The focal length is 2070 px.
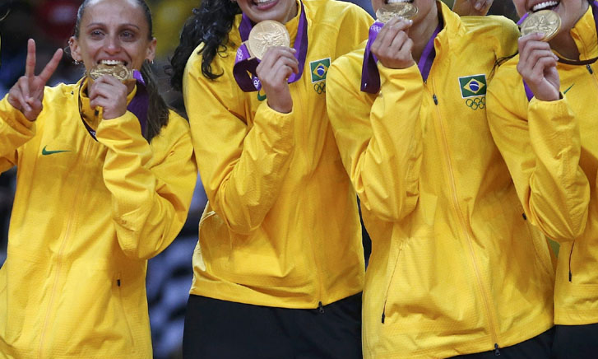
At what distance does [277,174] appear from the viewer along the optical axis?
723 cm

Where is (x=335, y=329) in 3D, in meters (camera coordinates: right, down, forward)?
(0.13, 0.53, 7.37)

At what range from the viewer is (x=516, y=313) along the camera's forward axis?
6.91 metres

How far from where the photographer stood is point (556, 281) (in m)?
7.20

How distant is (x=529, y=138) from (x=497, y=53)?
518mm

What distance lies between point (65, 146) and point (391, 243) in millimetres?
1419

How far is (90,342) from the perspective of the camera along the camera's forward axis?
23.7 ft

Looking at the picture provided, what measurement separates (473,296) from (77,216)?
5.16 feet

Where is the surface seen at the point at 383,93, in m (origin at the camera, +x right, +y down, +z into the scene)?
(0.28, -0.29, 6.94)

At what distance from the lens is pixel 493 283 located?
688 cm

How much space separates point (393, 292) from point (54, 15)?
32.9ft

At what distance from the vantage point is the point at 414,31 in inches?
291

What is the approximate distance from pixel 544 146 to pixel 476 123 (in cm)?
49

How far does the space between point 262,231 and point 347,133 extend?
0.51m

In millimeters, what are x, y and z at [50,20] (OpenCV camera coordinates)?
(-1993, -1270, 16519)

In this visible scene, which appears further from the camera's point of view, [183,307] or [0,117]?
[183,307]

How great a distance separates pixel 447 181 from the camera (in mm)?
7029

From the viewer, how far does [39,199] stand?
7602mm

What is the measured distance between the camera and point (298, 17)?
308 inches

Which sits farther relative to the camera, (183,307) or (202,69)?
(183,307)

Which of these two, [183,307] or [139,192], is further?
[183,307]
